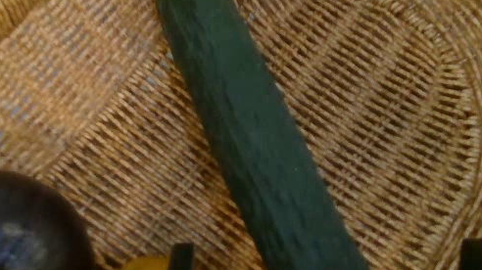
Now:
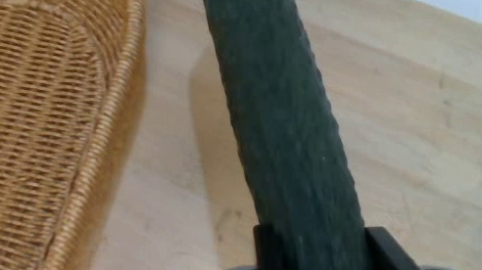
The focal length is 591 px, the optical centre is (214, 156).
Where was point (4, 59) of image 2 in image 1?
[342, 72]
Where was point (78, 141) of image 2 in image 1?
[431, 239]
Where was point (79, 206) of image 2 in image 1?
out of view
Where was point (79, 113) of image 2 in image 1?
[437, 197]
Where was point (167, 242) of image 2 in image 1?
out of view
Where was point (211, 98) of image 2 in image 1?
out of view
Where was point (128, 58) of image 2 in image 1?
out of view
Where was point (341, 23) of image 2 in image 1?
out of view
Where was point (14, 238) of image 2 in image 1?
out of view
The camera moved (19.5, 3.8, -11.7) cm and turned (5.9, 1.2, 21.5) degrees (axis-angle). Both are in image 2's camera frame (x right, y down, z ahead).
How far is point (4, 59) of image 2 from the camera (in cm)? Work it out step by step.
Match in image 1: (342, 72)
Lens distortion: small
Without the rotation = (342, 72) rotated by (-5.9, -1.2, -21.5) degrees = (300, 94)
Disparity in x = 300 - 4 = 296 px
Pixels from centre = 300 - 214 = 86 px
Depth = (focal length * move right - pixels from centre * move ahead) / disparity = (591 * 19.5 - 86 * (-11.7)) / 296 = (11524.5 - (-1006.2)) / 296 = 12530.7 / 296 = 42.3 cm
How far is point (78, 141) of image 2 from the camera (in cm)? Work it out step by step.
Match in image 1: (431, 239)
Lens distortion: small
Without the rotation = (431, 239) rotated by (-5.9, -1.2, -21.5) degrees = (447, 216)
Disparity in x = 447 - 78 = 369 px
Pixels from centre = 447 - 214 = 233 px
Depth = (focal length * move right - pixels from centre * move ahead) / disparity = (591 * 19.5 - 233 * (-11.7)) / 369 = (11524.5 - (-2726.1)) / 369 = 14250.6 / 369 = 38.6 cm
